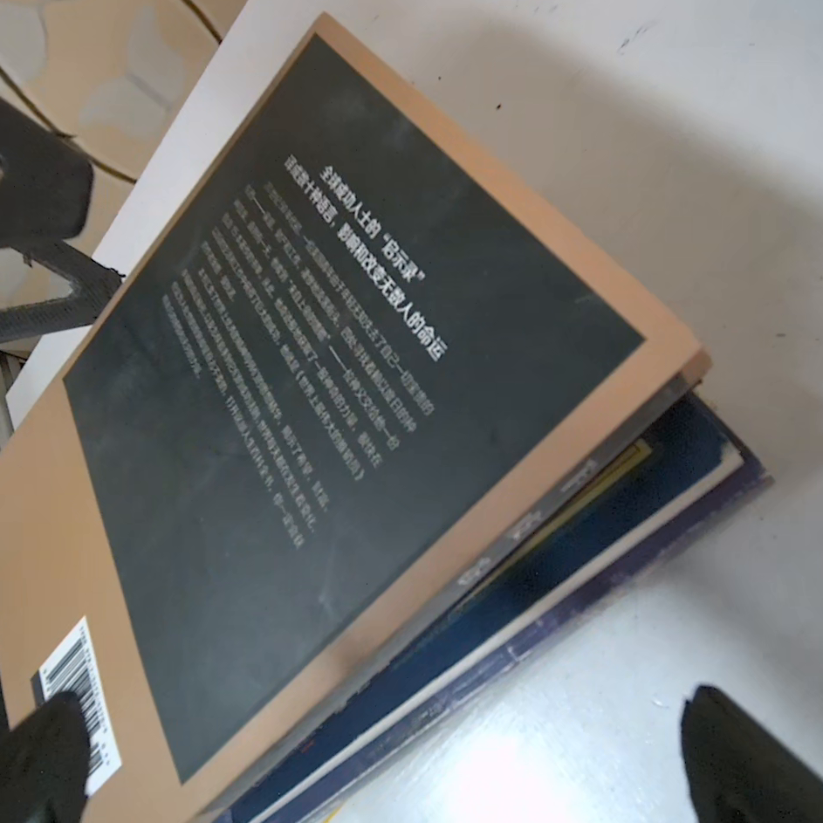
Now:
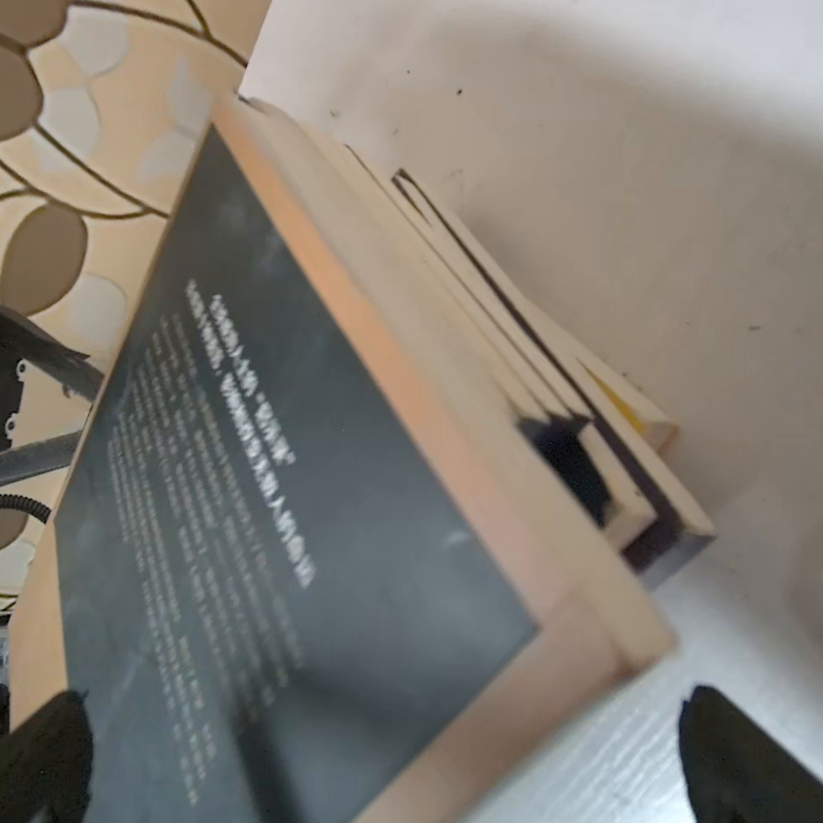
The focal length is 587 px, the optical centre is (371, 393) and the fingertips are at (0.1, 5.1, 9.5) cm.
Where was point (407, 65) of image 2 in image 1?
[438, 72]
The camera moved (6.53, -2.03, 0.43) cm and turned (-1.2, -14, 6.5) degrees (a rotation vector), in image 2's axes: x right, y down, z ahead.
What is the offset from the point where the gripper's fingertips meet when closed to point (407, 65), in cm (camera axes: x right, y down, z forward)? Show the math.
Same point in image 1: (438, 72)
Lens distortion: small
Corrected for the turn = (438, 72) rotated by (1.2, 14, -6.5) degrees = (551, 24)
Parallax in x = 551 − 407 = 144 px
Pixels from centre = 551 − 371 = 180 px
Depth = (focal length × move right − pixels from centre × move ahead) ÷ parallax = (587 × 6.53 − 180 × 0.43) ÷ 144 = (3833.11 − 77.4) ÷ 144 = 3755.71 ÷ 144 = 26.1 cm
Right of the camera ≈ 1.6 cm
Down from the camera ≈ -13.7 cm
From the fingertips = (right, down, depth) − fingertips = (1.6, -13.7, 26.1) − (0.1, 5.1, 9.5) = (1.5, -18.8, 16.6) cm
Between the fingers? no
